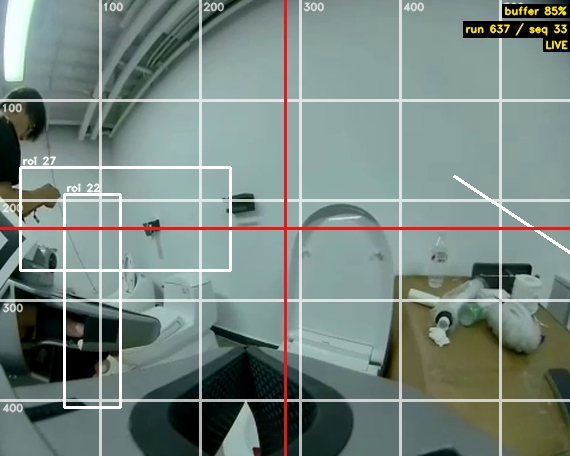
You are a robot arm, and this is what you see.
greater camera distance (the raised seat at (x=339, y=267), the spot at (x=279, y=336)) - the spot at (x=279, y=336)
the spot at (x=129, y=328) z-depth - 95 mm
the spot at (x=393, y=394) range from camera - 51 mm
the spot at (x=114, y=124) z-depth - 1779 mm
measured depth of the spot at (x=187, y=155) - 1257 mm
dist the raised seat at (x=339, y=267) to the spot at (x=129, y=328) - 635 mm
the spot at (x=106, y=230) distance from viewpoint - 1772 mm
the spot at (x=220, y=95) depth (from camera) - 1077 mm
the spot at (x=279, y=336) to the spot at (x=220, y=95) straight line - 1658 mm
